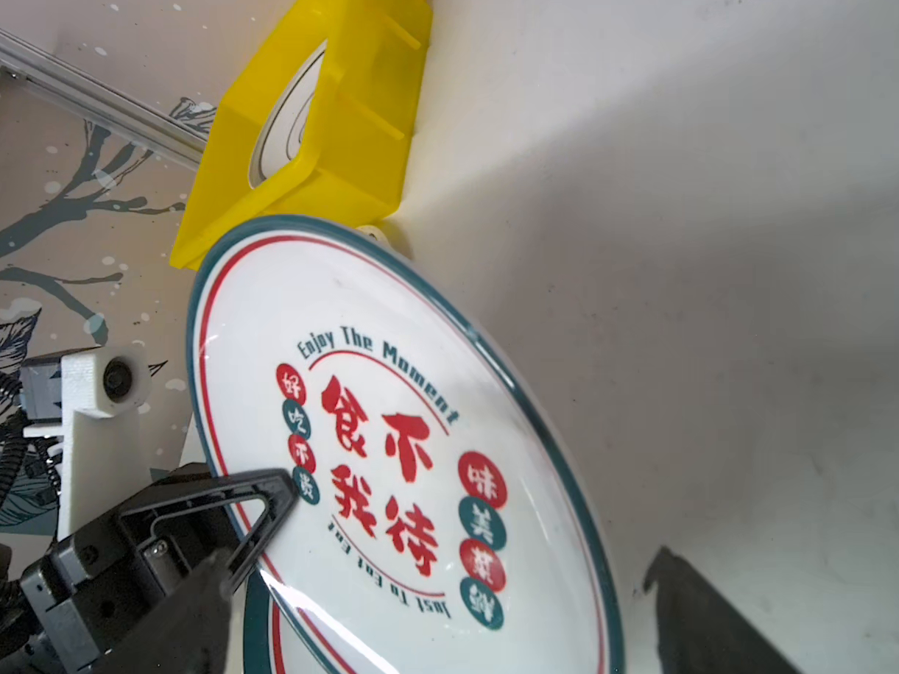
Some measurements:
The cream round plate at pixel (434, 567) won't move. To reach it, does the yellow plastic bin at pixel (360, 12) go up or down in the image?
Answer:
Down
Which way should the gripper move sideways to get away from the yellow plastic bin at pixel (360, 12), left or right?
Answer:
Right
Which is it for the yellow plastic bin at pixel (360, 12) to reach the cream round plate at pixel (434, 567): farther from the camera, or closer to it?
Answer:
Closer
